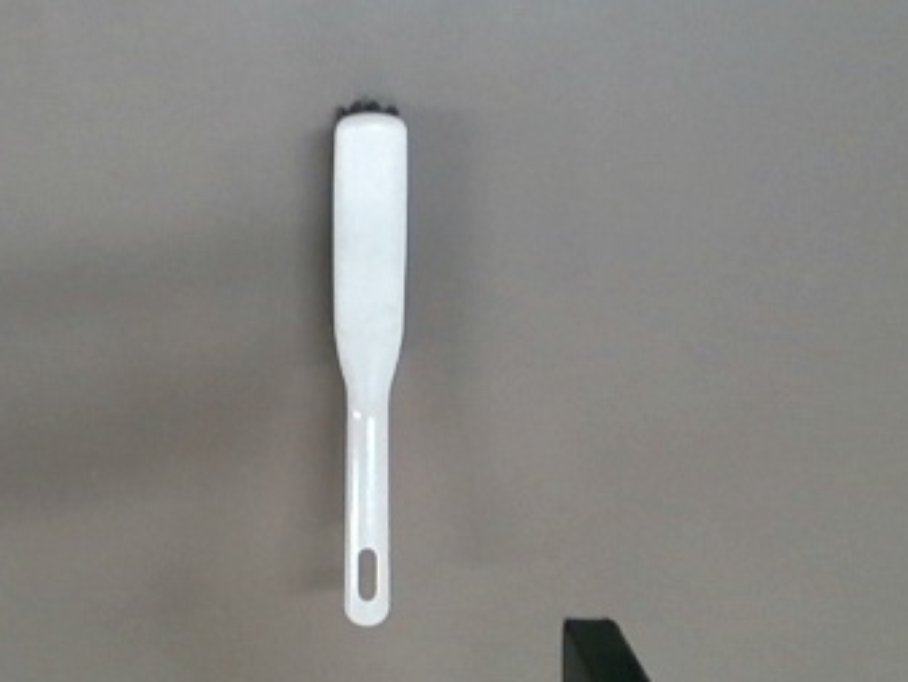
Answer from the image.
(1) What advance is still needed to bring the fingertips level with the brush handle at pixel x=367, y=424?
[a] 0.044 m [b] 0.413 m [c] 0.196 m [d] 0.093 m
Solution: [b] 0.413 m
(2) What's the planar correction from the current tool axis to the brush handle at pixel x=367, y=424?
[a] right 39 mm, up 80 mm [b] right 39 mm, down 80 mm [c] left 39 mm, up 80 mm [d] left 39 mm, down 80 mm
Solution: [b] right 39 mm, down 80 mm
